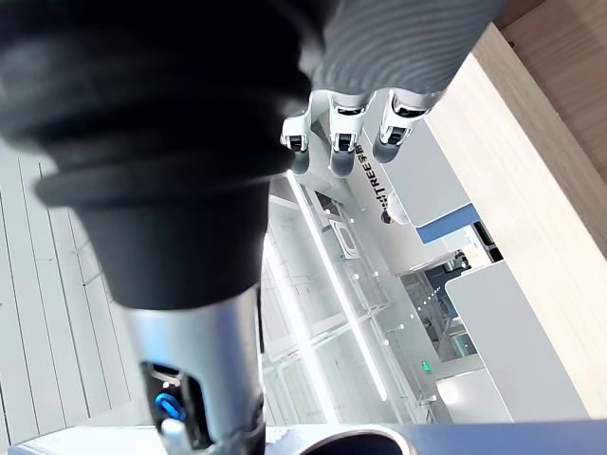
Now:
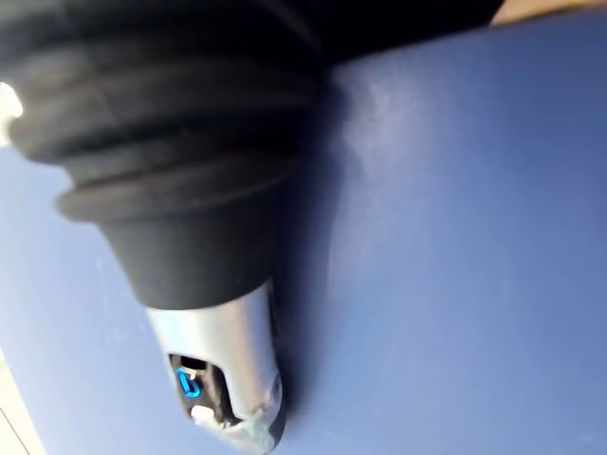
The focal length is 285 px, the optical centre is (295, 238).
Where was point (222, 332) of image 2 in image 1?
moved
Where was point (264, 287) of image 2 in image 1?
on the gripper
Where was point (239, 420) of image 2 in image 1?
moved
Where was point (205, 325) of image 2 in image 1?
moved
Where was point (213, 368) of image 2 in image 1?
moved
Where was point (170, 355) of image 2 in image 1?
on the gripper
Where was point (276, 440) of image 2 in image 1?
out of view
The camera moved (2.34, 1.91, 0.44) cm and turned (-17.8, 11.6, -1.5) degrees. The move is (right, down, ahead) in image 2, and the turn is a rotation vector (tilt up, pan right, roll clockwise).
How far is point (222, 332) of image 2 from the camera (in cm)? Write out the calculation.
Match in image 1: it moved, so can't triangulate
Depth ≈ 8.5 cm
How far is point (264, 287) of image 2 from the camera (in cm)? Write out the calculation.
Match in image 1: it moves with the camera, so can't triangulate
Depth ≈ 9.3 cm
